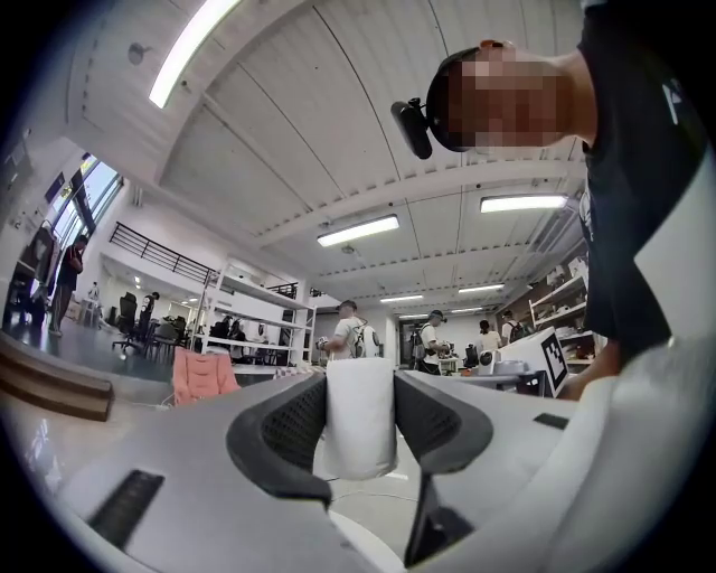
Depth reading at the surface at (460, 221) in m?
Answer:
2.37 m
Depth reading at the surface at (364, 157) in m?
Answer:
1.54 m
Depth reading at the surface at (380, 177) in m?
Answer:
1.78 m
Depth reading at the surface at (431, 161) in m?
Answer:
1.53 m
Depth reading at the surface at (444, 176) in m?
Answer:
1.61 m
